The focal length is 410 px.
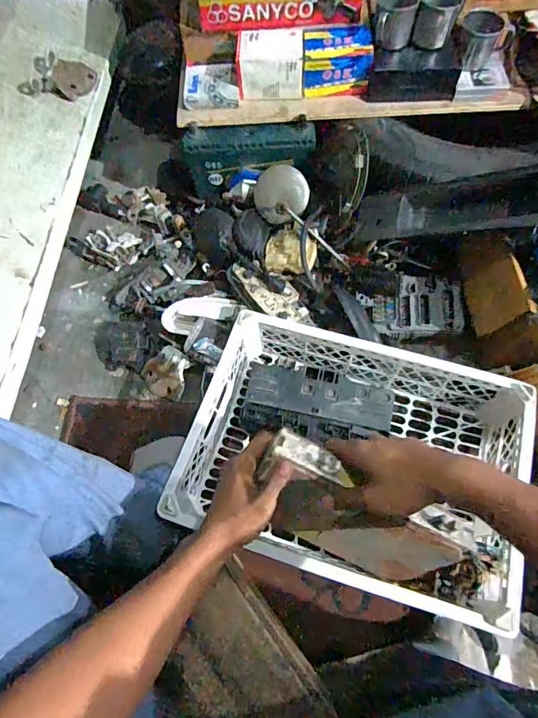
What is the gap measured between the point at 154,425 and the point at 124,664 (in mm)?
468

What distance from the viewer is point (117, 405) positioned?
762 millimetres

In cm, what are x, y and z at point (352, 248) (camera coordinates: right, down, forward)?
(14.8, -19.4, 73.0)

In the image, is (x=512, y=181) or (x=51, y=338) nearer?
(x=512, y=181)

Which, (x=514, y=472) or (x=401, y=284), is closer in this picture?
(x=514, y=472)

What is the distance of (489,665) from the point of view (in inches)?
21.90

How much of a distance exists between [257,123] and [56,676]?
77.4cm

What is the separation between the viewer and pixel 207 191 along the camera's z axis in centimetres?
80.5

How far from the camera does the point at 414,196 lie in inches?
26.70

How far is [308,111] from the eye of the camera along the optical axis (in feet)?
2.30

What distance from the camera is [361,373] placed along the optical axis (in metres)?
0.68

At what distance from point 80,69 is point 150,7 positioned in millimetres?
213

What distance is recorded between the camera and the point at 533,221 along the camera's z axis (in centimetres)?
59.1

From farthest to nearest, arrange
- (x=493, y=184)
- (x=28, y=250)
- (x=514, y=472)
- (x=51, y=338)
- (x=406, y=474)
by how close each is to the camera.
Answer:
1. (x=51, y=338)
2. (x=28, y=250)
3. (x=493, y=184)
4. (x=514, y=472)
5. (x=406, y=474)

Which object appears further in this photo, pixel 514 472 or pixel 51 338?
pixel 51 338

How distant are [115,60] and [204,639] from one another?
3.707 feet

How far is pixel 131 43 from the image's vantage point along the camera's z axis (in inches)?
36.21

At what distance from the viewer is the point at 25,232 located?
0.74 meters

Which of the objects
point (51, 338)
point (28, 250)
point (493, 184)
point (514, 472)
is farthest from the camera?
point (51, 338)

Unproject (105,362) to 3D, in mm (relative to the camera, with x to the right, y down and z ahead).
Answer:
(-317, 7, 805)

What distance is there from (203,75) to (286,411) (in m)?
0.60

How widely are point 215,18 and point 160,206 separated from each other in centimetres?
32.6

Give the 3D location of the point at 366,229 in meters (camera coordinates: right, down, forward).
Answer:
(0.168, -0.222, 0.713)
